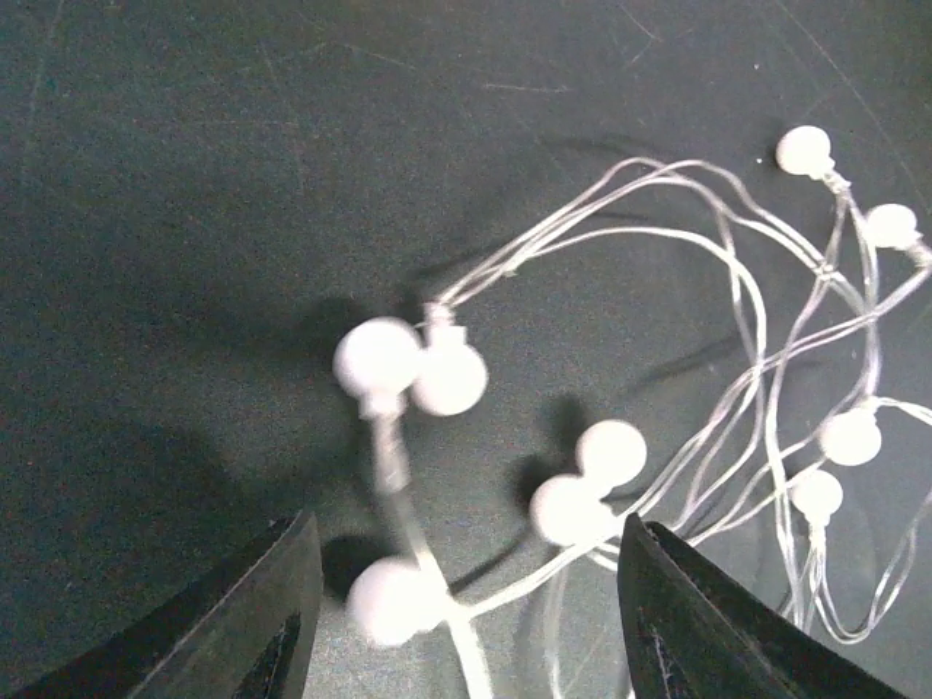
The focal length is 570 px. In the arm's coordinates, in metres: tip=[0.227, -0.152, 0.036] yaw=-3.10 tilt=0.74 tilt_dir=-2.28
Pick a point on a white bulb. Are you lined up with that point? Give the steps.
White bulb: pixel (609, 447)
Spot straight below the gripper: (397, 516)
Error right in the picture ≈ 0.056 m
Error up in the picture ≈ 0.013 m
Picture right, in the arm's axes = (cos(yaw), sin(yaw)) = (cos(-3.10), sin(-3.10)) = (-0.999, -0.042)
Picture up, in the arm's axes = (-sin(yaw), cos(yaw)) = (0.042, -0.999)
Move = error right × picture right + error up × picture up = 0.056 × (-0.999, -0.042) + 0.013 × (0.042, -0.999) = (-0.055, -0.015) m
New position = tip + move = (0.227, -0.152) + (-0.055, -0.015) = (0.172, -0.167) m
Distance to move = √((-0.055)² + (-0.015)²) = 0.057 m
Lined up (within 0.02 m)? 0.057 ≥ 0.02, so no
